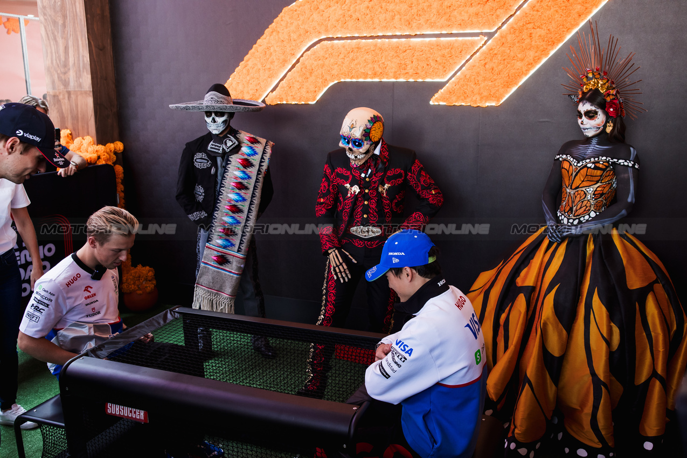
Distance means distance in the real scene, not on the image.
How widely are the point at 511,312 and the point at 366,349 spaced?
87cm

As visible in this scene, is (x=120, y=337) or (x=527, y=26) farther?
(x=527, y=26)

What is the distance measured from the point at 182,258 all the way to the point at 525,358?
2.73 m

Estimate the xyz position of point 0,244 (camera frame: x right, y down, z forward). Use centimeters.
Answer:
(-146, 7, 205)

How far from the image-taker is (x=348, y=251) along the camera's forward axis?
101 inches

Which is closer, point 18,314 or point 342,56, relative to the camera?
point 18,314

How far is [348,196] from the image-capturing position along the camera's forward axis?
2568mm

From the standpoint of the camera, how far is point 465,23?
271 centimetres

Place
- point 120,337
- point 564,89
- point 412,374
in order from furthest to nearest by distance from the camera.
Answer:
1. point 564,89
2. point 120,337
3. point 412,374

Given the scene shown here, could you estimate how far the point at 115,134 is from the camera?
3.80 m

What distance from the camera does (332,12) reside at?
2992 mm

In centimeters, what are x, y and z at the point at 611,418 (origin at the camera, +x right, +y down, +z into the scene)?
(112, 79, 201)

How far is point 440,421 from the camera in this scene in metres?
1.31

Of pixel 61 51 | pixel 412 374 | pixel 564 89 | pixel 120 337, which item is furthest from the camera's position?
pixel 61 51

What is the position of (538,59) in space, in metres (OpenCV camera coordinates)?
(1.05, -0.92, 2.61)

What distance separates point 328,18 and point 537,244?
185 centimetres

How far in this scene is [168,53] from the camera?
351cm

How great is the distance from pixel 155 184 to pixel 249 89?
1152mm

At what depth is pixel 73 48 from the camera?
141 inches

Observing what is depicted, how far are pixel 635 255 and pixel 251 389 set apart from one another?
182cm

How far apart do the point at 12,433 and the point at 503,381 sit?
2.25m

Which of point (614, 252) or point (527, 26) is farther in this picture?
point (527, 26)

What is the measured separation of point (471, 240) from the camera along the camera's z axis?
2.95 metres
